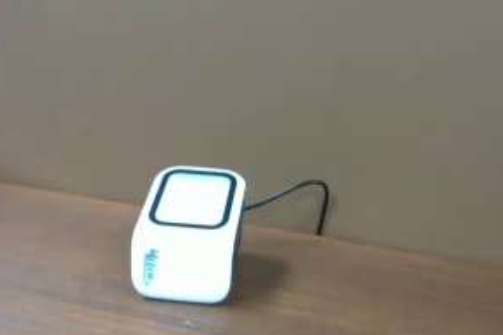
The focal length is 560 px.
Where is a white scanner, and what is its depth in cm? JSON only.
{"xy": [185, 242], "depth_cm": 48.0}
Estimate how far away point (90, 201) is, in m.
0.702
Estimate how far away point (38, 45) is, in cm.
65.4
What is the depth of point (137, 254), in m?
0.485
